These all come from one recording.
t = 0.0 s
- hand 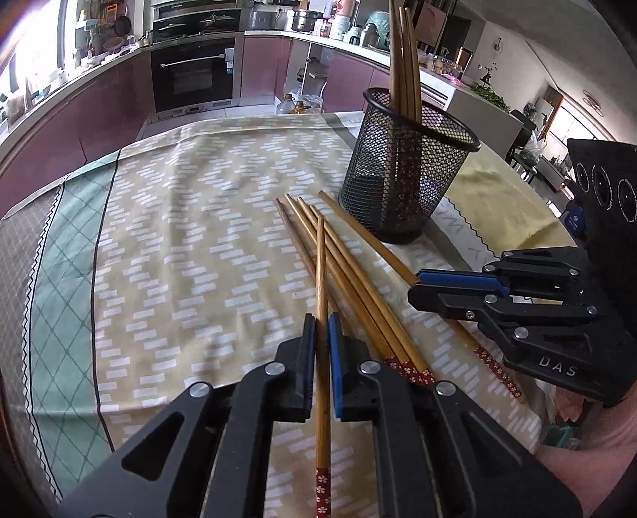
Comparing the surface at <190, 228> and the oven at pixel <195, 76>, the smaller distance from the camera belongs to the surface at <190, 228>.
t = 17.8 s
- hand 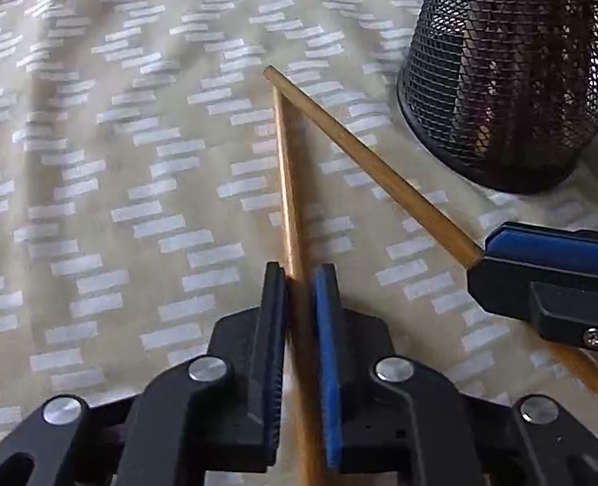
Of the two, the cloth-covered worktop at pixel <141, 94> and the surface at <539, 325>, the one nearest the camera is the surface at <539, 325>.
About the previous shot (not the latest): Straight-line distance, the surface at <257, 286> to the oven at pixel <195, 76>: 233.4 cm.
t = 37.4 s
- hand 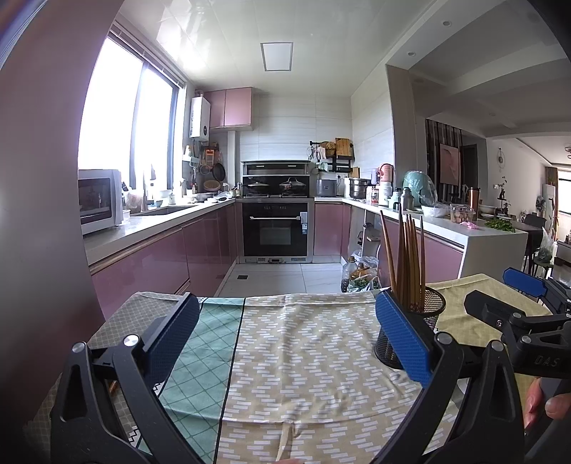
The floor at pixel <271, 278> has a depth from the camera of 222.3 cm.
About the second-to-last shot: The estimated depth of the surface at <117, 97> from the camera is 15.8 cm.
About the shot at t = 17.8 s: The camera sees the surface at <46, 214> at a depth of 13.5 cm.
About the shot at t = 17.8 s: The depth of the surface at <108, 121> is 15.3 cm.
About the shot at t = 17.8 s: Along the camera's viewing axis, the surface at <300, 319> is 12.1 cm out.
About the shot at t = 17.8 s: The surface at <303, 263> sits 13.3 cm from the camera.
